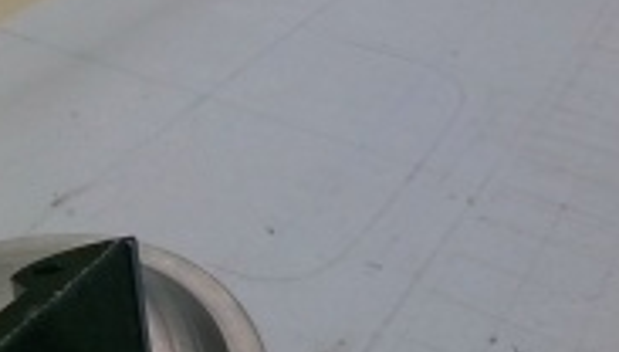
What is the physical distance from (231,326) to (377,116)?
0.120 metres

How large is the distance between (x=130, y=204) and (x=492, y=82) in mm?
160

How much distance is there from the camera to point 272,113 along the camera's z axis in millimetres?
311

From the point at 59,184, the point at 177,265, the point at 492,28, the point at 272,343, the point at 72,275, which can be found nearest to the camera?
the point at 72,275

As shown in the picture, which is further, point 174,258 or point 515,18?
point 515,18

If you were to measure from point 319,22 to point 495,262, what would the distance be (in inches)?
7.04

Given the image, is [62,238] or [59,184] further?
[59,184]

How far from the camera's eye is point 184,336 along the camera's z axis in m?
0.219

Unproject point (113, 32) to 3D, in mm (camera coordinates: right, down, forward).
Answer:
(-91, -67, 373)

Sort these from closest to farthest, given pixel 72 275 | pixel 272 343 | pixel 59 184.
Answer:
pixel 72 275, pixel 272 343, pixel 59 184

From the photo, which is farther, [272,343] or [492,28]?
[492,28]

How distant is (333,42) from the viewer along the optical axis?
0.356 metres

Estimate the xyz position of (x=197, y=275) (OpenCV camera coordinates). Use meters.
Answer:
(-0.034, 0.032, 0.239)

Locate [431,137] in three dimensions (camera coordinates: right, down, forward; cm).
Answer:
(4.9, -1.5, 29.2)

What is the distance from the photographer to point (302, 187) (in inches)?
10.71

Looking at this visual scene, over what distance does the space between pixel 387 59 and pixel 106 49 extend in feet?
0.423

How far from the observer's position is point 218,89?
32.7 centimetres

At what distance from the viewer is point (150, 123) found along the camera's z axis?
0.310 meters

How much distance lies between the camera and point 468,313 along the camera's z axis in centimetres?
21.9

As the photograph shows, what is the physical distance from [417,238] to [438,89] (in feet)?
0.310

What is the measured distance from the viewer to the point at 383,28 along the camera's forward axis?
1.192ft

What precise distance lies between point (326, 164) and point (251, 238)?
4.7 cm

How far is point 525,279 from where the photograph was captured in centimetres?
22.8
